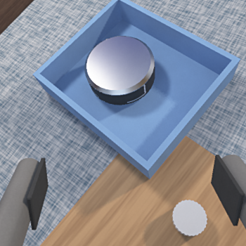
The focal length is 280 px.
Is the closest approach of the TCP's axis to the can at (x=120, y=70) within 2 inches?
Yes.

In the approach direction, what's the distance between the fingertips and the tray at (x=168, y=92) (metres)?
0.214 metres more.

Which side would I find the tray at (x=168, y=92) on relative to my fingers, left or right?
I'm going with right.

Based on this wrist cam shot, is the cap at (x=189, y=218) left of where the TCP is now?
No.

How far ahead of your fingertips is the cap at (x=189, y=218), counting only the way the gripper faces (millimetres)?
The cap at (x=189, y=218): 94 millimetres.

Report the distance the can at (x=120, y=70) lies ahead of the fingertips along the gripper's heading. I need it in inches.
Around 8.3 inches to go.

